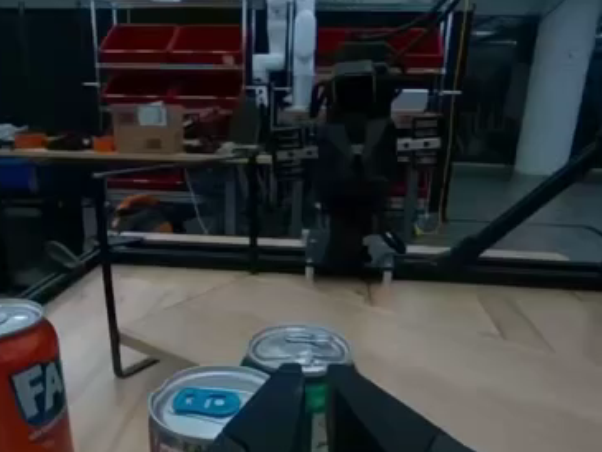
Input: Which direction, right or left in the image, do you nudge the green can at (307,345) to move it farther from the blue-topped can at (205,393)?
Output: Right.
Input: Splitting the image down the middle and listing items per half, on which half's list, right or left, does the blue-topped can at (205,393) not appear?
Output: Right.
